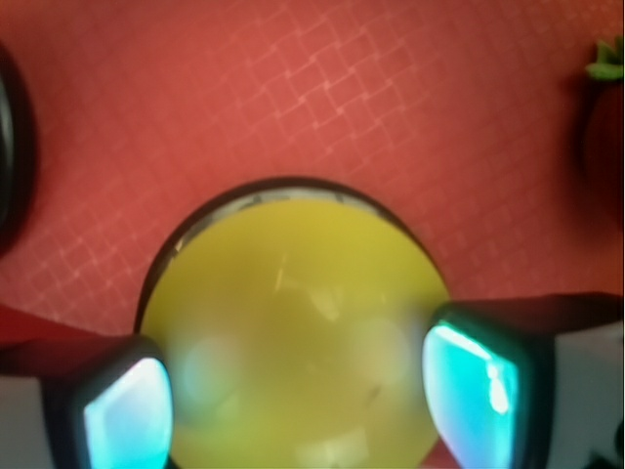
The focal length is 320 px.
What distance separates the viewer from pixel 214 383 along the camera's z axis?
0.213 ft

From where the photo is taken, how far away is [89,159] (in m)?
0.096

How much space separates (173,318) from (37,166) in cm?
7.5

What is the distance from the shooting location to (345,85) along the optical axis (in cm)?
9.3

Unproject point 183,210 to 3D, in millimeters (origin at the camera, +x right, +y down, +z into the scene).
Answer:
(-35, -9, 100)

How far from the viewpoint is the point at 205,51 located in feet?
0.298

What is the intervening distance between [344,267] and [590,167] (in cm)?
8.6

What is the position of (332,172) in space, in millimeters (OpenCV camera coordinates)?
(11, -20, 98)

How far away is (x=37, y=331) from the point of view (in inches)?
3.97

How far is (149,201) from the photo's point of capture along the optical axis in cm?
9.9

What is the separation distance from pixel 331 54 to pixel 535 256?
0.304 feet

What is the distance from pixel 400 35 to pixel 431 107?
0.023 metres

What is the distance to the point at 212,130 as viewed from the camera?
0.095m

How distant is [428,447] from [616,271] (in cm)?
10.1

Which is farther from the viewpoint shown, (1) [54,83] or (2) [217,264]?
(1) [54,83]

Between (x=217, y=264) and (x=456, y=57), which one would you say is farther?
(x=456, y=57)

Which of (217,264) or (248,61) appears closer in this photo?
(217,264)

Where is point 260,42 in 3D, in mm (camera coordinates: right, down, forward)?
(-11, -57, 91)

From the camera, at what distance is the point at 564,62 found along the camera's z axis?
3.62 inches

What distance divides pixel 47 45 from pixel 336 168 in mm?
97

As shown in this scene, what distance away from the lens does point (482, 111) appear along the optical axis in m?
0.095
